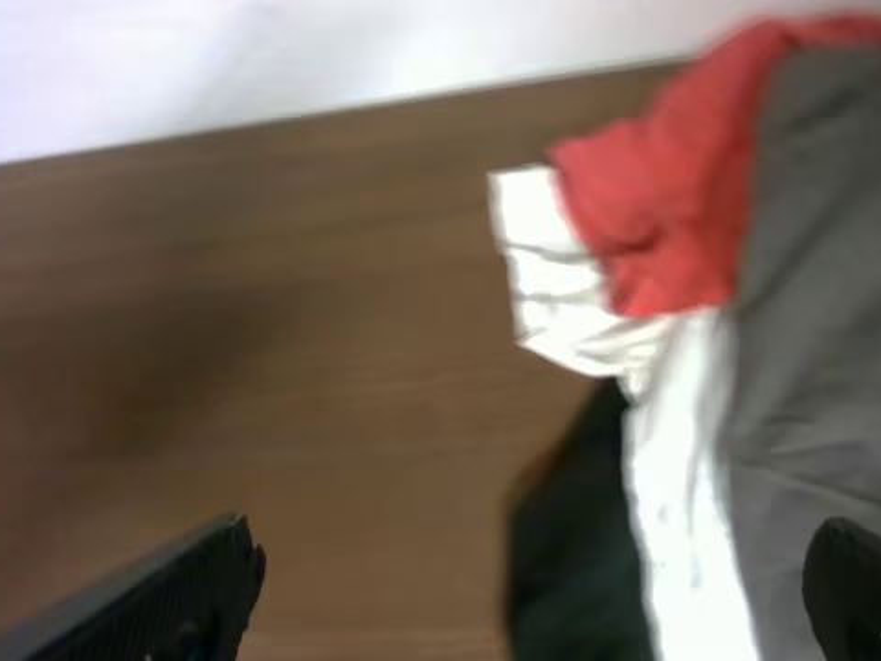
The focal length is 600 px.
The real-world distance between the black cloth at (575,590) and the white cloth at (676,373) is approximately 13.8 centimeters.
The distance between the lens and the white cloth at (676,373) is 36.3 centimeters.
